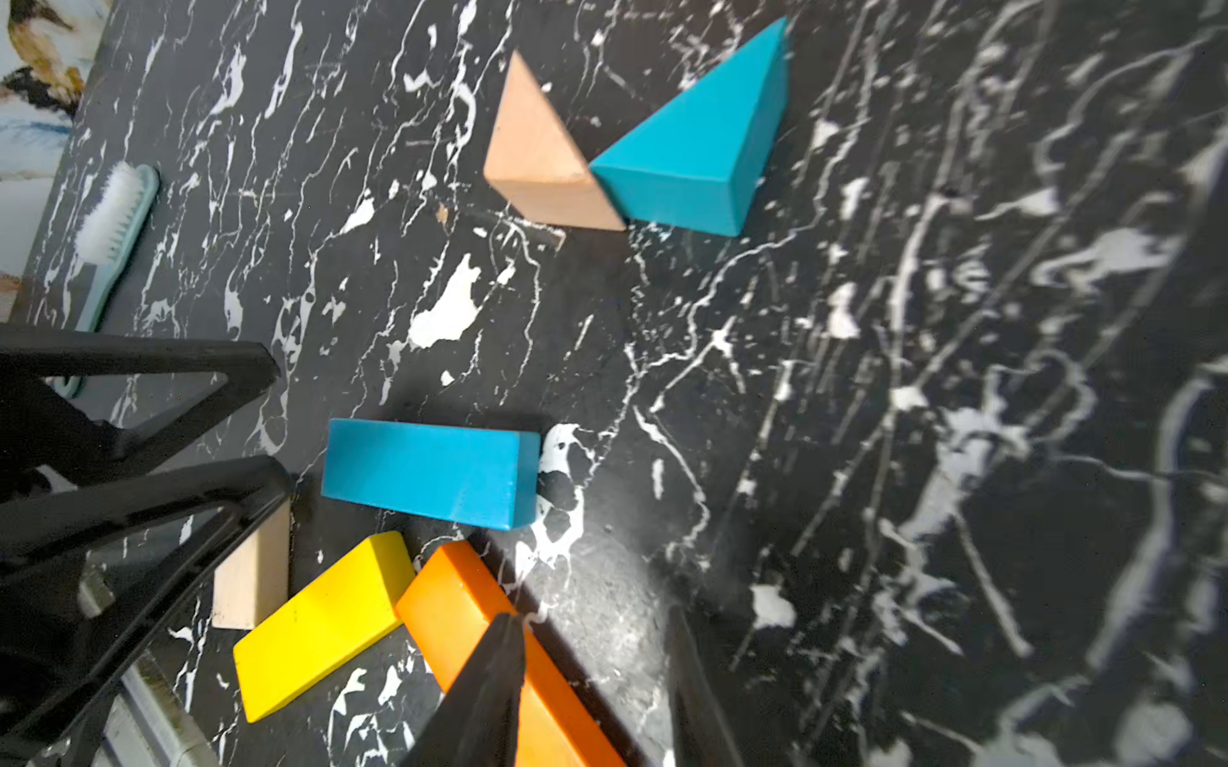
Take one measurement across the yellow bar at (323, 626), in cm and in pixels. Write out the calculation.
Real span ≈ 3.3 cm
Edge pixels: (297, 593), (349, 659)
Apparent span = √((349 - 297)² + (659 - 593)²) = 84 px
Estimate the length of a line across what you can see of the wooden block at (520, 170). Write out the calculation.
Real span ≈ 2.9 cm
Edge pixels: (493, 187), (571, 139)
Apparent span = √((571 - 493)² + (187 - 139)²) = 92 px
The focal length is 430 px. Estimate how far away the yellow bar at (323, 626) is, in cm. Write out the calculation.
Distance = focal length × real span / apparent span = 430 × 3.3 / 84 = 16.9 cm
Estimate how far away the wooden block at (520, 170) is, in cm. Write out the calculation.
Distance = focal length × real span / apparent span = 430 × 2.9 / 92 = 13.6 cm
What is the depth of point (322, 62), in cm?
22.9
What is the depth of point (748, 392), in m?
0.125
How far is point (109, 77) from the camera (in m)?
0.344
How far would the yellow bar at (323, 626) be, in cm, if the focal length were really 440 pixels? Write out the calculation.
Distance = focal length × real span / apparent span = 440 × 3.3 / 84 = 17.3 cm
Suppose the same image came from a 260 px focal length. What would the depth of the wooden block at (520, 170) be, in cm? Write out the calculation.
Distance = focal length × real span / apparent span = 260 × 2.9 / 92 = 8.2 cm
